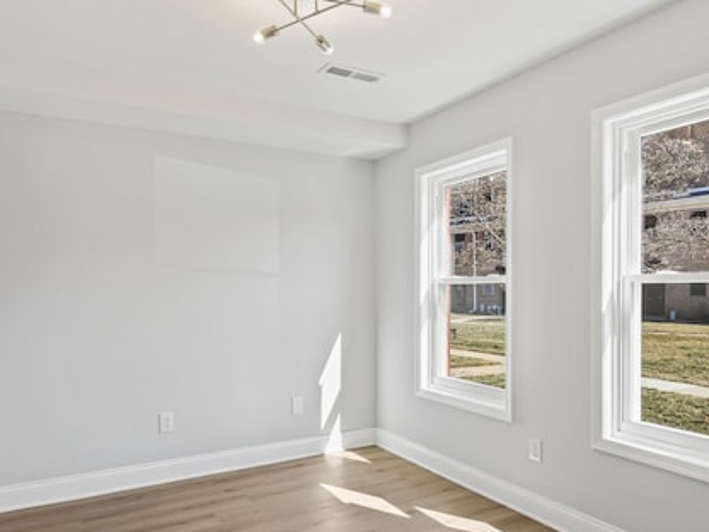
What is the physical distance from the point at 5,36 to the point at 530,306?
120 inches

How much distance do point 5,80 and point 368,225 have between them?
264 centimetres

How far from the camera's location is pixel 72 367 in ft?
11.8

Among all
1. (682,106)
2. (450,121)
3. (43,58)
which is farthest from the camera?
(450,121)

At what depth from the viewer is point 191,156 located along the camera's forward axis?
3979mm

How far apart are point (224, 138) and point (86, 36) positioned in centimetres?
131

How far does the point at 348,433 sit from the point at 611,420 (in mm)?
2328

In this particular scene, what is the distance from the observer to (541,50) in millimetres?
2946

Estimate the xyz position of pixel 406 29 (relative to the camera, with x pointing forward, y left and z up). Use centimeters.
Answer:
(277, -26, 115)

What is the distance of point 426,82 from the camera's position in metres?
3.43

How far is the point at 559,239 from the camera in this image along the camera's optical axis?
9.88 ft

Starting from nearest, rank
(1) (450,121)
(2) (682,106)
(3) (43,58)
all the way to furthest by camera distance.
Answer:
1. (2) (682,106)
2. (3) (43,58)
3. (1) (450,121)

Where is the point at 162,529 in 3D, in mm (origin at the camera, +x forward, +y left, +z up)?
(3109, 1044, -1440)

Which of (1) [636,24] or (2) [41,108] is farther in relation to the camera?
(2) [41,108]

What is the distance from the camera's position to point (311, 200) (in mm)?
4453

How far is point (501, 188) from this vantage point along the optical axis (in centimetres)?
364

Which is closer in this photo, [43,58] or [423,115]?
[43,58]

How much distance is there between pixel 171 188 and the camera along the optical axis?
12.8ft

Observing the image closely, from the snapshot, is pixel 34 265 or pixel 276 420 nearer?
pixel 34 265

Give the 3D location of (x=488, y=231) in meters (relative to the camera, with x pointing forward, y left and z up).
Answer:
(3.75, -0.90, 0.23)

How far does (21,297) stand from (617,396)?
11.2ft

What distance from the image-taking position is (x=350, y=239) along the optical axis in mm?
4621

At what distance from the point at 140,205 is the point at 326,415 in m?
2.09
